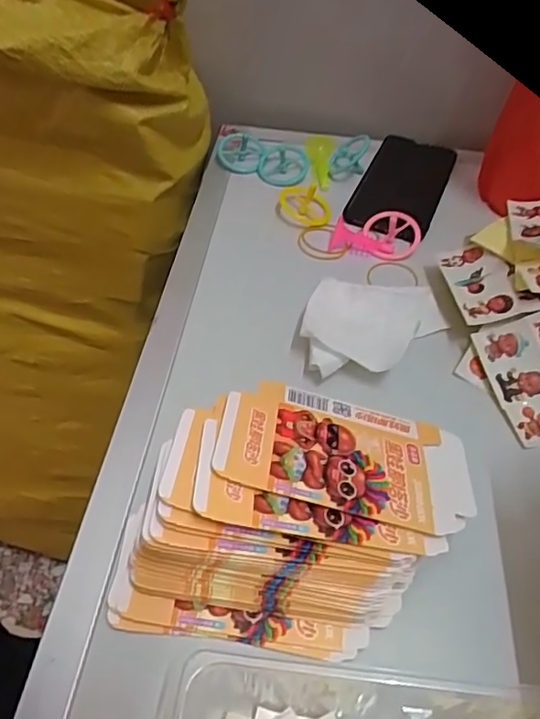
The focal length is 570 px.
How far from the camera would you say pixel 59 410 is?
752 mm

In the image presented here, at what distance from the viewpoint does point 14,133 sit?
1.631ft

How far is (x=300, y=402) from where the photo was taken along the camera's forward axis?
0.346m

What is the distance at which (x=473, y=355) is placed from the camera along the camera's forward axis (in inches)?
16.48

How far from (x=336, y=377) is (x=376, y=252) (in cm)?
14.5

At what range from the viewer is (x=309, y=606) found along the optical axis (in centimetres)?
29.4

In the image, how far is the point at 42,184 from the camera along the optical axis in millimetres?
542

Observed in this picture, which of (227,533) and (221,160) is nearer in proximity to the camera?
(227,533)

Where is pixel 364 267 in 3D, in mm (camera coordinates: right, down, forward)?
(80, -78, 484)

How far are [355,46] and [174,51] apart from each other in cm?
16.7

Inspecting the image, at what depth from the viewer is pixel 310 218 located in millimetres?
528

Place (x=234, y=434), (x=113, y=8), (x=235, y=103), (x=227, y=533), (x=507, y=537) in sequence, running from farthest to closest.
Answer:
(x=235, y=103) → (x=113, y=8) → (x=507, y=537) → (x=234, y=434) → (x=227, y=533)

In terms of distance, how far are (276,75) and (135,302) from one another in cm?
31.3

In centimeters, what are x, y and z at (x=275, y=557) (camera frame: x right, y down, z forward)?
(0.3, 9.8, 28.4)

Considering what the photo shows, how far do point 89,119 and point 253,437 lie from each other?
1.074ft

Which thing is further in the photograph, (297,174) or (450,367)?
(297,174)

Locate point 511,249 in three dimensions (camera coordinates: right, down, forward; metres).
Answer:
(0.185, -0.084, 0.440)

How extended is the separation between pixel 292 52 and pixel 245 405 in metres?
0.432

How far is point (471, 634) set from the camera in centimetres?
30.4

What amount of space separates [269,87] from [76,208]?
0.311 m

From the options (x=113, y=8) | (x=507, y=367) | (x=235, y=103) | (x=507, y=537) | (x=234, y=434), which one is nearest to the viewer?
(x=234, y=434)

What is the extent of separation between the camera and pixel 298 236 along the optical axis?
1.667 ft
